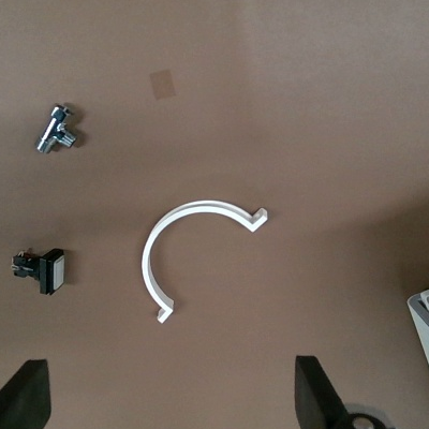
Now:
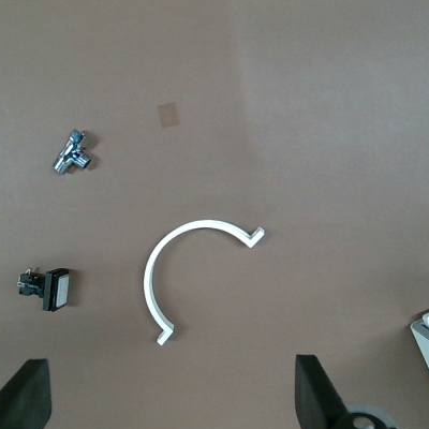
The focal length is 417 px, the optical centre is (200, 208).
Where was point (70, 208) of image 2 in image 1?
[58, 188]
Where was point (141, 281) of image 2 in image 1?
[138, 261]
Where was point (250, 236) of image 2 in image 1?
[252, 219]
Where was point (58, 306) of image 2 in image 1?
[55, 288]
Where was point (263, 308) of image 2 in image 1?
[263, 285]
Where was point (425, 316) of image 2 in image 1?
[423, 294]
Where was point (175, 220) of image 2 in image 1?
[173, 199]
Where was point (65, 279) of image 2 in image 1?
[61, 262]
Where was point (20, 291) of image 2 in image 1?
[15, 273]
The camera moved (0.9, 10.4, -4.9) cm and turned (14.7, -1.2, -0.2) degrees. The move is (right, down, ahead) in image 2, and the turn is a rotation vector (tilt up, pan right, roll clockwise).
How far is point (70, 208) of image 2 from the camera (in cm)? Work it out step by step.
Match in image 1: (58, 188)
Lens distortion: small
With the camera's turn undone = (58, 188) rotated by (-14.7, 1.2, 0.2) degrees = (65, 296)
Parallax in y = 296 − 208 = 88 px
Pixels from centre = 296 − 208 = 88 px
Depth = (focal length × move down − pixels from centre × move ahead) ÷ parallax = (417 × 10.4 − 88 × (-4.9)) ÷ 88 = (4336.8 − (-431.2)) ÷ 88 = 4768 ÷ 88 = 54.2 cm
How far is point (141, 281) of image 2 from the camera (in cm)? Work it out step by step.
Match in image 1: (138, 261)
Lens distortion: small
With the camera's turn undone = (138, 261) rotated by (-14.7, 1.2, 0.2) degrees = (143, 375)
Parallax in y = 375 − 281 = 94 px
Pixels from centre = 375 − 208 = 167 px
Depth = (focal length × move down − pixels from centre × move ahead) ÷ parallax = (417 × 10.4 − 167 × (-4.9)) ÷ 94 = (4336.8 − (-818.3)) ÷ 94 = 5155.1 ÷ 94 = 54.8 cm
